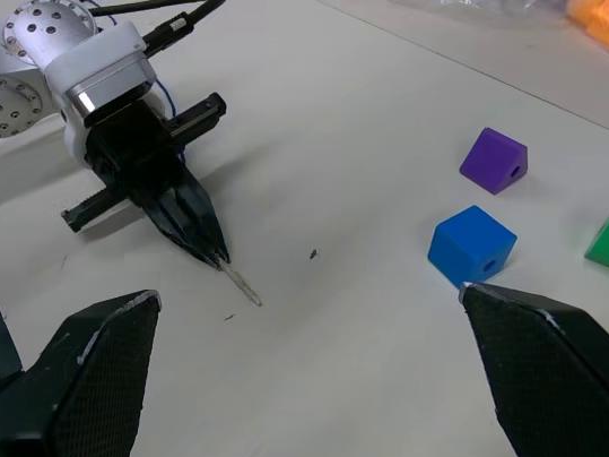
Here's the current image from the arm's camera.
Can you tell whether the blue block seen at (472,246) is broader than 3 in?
Nope

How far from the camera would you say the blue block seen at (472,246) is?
222 mm

